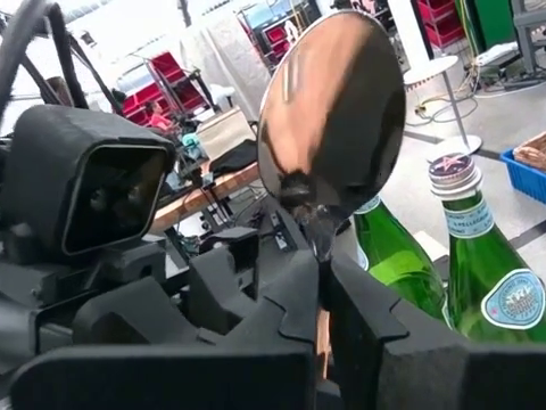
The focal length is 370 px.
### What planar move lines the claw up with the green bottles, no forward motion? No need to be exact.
It needs 13 centimeters to the right and 8 centimeters down.

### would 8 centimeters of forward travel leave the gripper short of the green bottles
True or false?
True.

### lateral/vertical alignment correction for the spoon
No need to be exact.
0 centimeters to the right and 4 centimeters up to line up with the spoon.

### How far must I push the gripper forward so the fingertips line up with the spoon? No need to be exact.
Looks like 1 centimeter.

